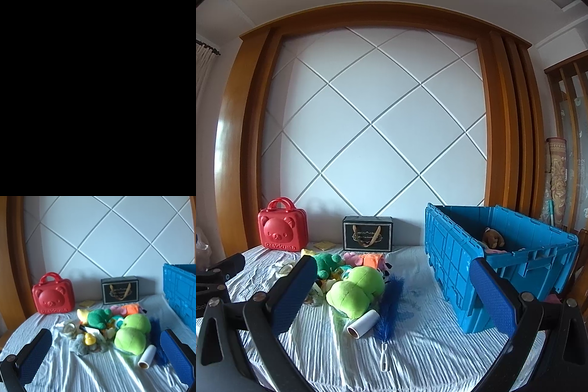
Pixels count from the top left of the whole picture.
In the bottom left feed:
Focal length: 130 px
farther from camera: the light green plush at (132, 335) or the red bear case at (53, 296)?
The red bear case
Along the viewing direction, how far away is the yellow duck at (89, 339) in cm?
Approx. 54 centimetres
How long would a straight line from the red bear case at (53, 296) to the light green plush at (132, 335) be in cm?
Approx. 60 centimetres
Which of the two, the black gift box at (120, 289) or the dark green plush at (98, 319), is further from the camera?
The black gift box
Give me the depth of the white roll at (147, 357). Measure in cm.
Approx. 45 centimetres
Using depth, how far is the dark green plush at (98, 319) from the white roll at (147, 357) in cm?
Approx. 33 centimetres
